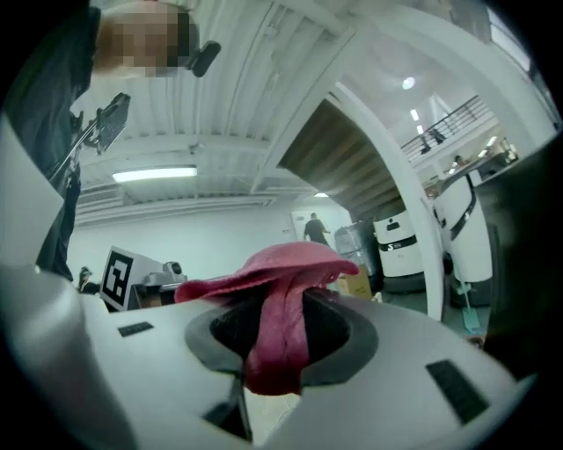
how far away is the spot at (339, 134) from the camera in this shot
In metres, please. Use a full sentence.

The distance between the lens and the spot at (339, 134) is 1.622 m.

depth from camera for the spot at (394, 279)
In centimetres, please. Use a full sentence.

Relative to the camera, the spot at (394, 279) sits at a depth of 121.5 cm.

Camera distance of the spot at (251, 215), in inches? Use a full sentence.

The depth of the spot at (251, 215) is 125.1 in.

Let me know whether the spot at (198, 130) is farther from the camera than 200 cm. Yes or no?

No

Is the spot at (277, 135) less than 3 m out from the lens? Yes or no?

Yes

